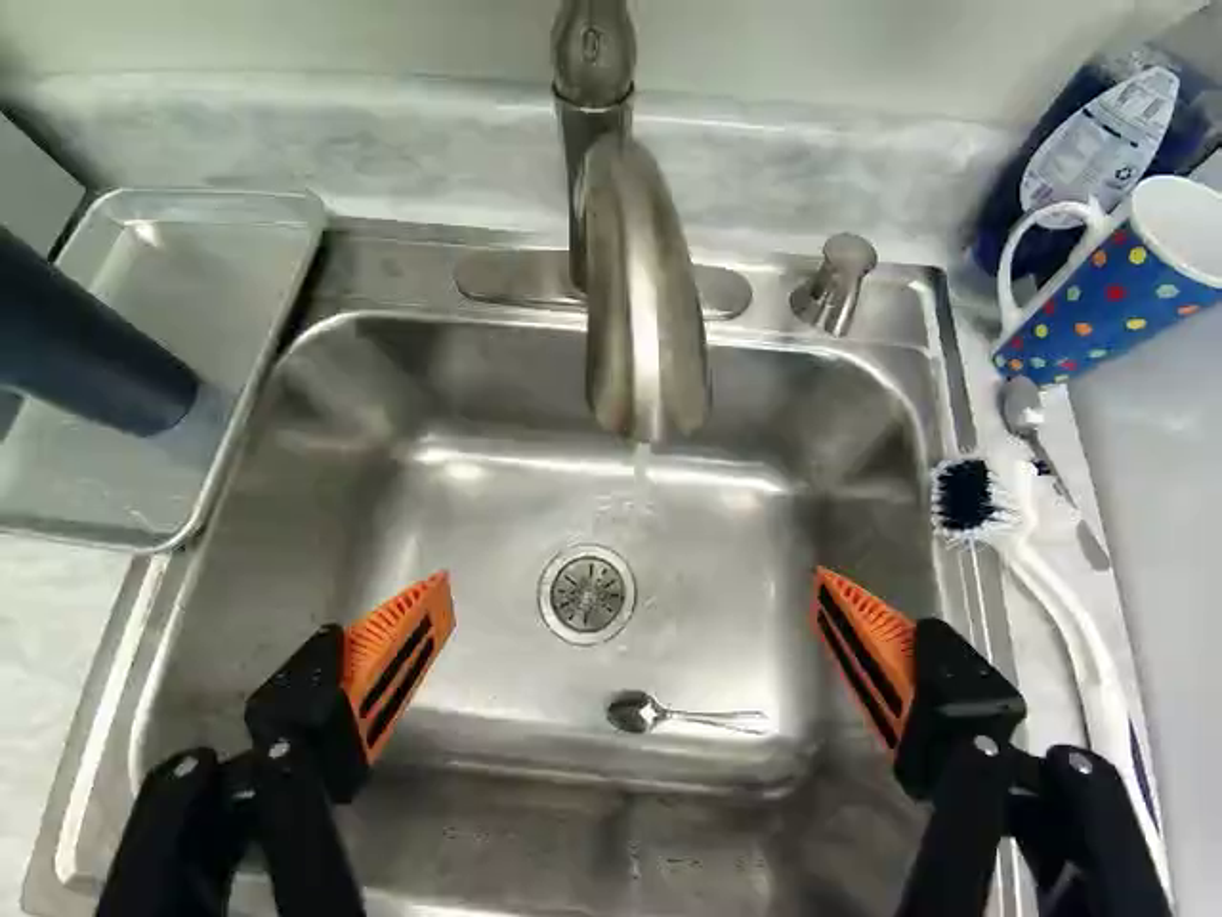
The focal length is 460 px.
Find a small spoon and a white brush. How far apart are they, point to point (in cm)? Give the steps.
Small spoon: at (688, 717), depth ≈ 48.1 cm
White brush: at (1058, 591), depth ≈ 30.9 cm
Offset in the image plane ≈ 29.1 cm
Depth offset = 48.1 − 30.9 = 17.2 cm
Straight-line distance = √(offset in the image plane² + depth offset²) = √(29.1² + 17.2²) = 33.8 cm
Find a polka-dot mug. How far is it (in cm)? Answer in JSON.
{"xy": [1106, 304], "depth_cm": 28.9}
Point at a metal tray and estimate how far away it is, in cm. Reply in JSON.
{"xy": [260, 268], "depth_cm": 40.4}
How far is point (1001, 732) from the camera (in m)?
0.108
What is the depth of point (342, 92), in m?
0.356
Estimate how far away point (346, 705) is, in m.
0.116
